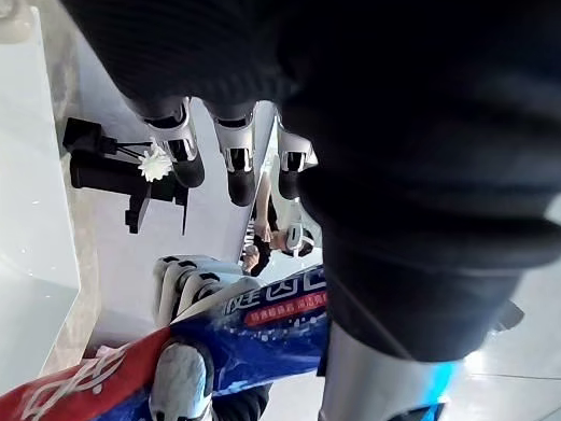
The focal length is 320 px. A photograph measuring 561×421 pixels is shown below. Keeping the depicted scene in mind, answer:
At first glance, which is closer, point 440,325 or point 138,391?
point 440,325

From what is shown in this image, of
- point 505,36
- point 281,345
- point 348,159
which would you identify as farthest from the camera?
point 281,345

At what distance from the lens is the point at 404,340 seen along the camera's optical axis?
6.6cm

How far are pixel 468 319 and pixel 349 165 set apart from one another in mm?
38

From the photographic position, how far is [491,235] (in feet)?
0.168

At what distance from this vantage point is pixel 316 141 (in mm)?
69

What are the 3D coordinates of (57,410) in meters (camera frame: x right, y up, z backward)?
(-0.121, -0.109, -0.167)

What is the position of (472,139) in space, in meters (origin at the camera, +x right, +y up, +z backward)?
(0.028, 0.010, -0.047)

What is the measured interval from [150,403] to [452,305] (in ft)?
0.545

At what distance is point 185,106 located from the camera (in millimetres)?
119

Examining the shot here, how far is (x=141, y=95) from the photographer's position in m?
0.093

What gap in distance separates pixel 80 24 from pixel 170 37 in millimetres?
22

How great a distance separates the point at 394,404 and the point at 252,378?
0.324 ft

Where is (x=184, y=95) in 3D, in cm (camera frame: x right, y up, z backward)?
(-2.7, 3.2, -9.5)

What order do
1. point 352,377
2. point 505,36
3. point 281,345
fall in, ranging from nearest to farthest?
point 505,36
point 352,377
point 281,345

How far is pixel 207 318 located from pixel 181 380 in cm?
3.3

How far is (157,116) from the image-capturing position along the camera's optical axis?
0.115 meters

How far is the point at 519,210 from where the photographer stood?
0.050 m

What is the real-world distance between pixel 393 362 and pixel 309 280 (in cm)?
8.4

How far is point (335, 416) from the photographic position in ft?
0.326

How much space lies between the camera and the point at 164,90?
0.088m

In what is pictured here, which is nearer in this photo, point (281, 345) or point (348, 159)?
point (348, 159)

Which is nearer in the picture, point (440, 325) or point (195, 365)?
point (440, 325)
